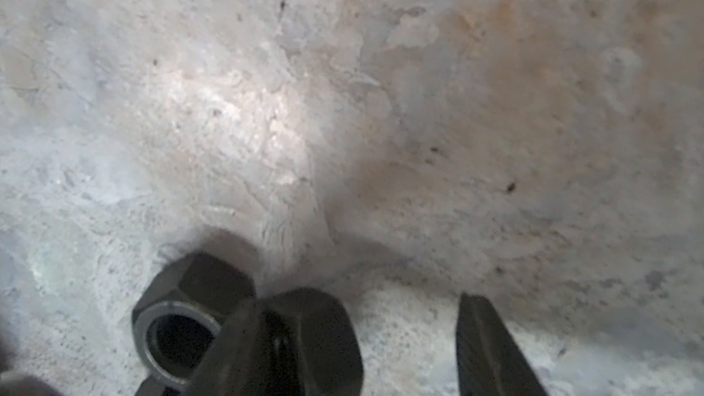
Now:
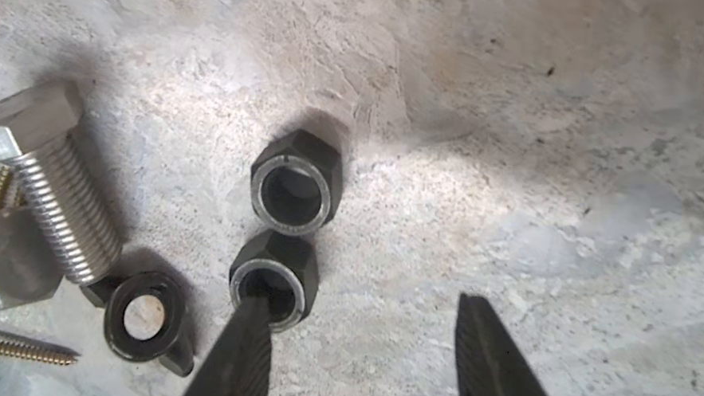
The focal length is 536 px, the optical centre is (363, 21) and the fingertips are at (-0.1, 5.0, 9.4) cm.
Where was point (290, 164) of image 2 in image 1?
[177, 311]
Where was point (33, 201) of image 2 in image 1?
out of view
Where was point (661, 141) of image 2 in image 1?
[657, 273]
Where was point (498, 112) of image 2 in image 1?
[445, 235]
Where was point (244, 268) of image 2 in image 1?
out of view
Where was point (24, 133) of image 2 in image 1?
out of view
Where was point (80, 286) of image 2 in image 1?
out of view
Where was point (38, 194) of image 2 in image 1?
out of view
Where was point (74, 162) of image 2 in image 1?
out of view
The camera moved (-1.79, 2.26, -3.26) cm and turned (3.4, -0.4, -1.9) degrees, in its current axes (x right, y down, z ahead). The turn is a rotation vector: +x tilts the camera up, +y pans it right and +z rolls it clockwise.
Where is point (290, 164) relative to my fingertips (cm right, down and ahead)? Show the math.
In image 1: (177, 311)
Lens distortion: small
Corrected for the turn = (177, 311) rotated by (-3.4, 0.4, 1.9) degrees = (164, 346)
Parallax in y = 346 − 164 = 182 px
Pixels from centre = 346 − 21 = 325 px
Depth = (focal length × move down − pixels from centre × move ahead) ÷ parallax = (536 × 2.26 − 325 × (-3.26)) ÷ 182 = (1211.36 − (-1059.5)) ÷ 182 = 2270.86 ÷ 182 = 12.5 cm
Right of the camera ≈ -1.7 cm
Down from the camera ≈ 3.1 cm
From the fingertips = (right, down, depth) − fingertips = (-1.7, 3.1, 12.5) − (-0.1, 5.0, 9.4) = (-1.6, -1.9, 3.1) cm
Is that point where the fingertips would close? no
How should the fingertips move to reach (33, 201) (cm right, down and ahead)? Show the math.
In image 1: out of view, so can't triangulate
Depth ≈ 13.7 cm
Right of the camera ≈ -8.4 cm
Down from the camera ≈ 4.2 cm
From the fingertips = (right, down, depth) − fingertips = (-8.4, 4.2, 13.7) − (-0.1, 5.0, 9.4) = (-8.3, -0.8, 4.3) cm
Is that point where the fingertips would close? no
